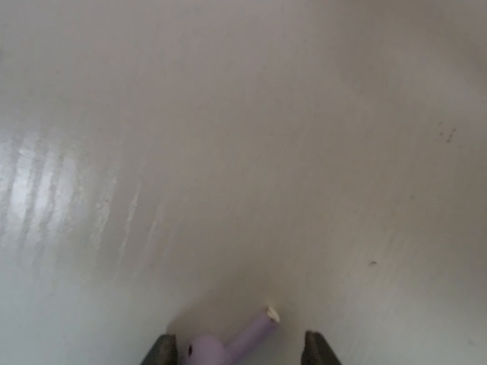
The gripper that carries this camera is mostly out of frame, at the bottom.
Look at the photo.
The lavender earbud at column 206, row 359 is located 1.0 centimetres from the end effector's fingertips.
